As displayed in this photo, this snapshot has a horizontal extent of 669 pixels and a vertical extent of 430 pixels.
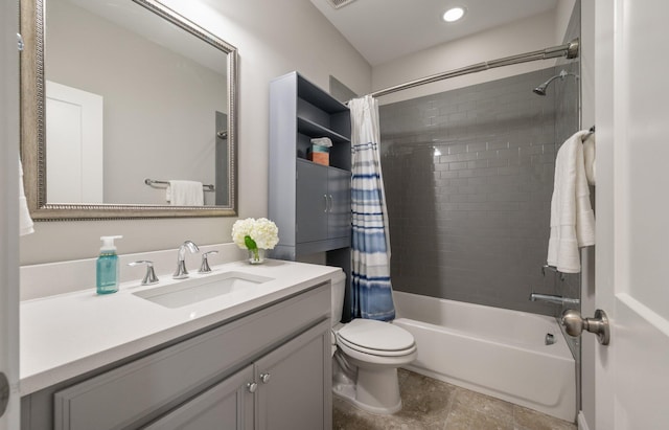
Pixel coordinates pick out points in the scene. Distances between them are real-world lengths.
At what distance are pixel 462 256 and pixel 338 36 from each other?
2184mm

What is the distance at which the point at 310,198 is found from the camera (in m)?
1.65

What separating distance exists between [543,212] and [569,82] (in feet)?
3.06

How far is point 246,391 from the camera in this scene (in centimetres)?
83

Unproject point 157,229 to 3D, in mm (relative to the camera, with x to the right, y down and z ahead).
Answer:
(-735, 61, 1130)

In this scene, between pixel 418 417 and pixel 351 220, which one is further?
pixel 351 220

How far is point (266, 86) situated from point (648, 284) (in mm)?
1723

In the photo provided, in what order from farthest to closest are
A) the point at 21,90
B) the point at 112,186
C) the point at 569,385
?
the point at 569,385 > the point at 112,186 > the point at 21,90

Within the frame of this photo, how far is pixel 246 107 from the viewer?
4.91 feet

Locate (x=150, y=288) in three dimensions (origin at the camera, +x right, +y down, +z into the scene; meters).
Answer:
(-0.65, 0.26, 0.96)

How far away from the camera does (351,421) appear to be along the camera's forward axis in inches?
59.8

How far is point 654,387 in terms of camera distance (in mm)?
382

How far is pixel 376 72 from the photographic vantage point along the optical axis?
285 centimetres

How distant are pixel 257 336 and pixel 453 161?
2.26 meters

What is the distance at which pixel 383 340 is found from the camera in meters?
1.55

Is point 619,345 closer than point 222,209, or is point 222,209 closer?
point 619,345

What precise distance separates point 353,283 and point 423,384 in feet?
2.65

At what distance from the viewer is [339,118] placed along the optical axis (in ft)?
6.91

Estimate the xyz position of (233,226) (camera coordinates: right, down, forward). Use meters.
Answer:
(-0.51, 0.06, 1.38)

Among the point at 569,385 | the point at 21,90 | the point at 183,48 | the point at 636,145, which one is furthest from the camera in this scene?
the point at 569,385

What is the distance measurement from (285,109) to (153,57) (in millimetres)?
644

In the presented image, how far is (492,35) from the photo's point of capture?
226 centimetres

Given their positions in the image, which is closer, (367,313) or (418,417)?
(418,417)
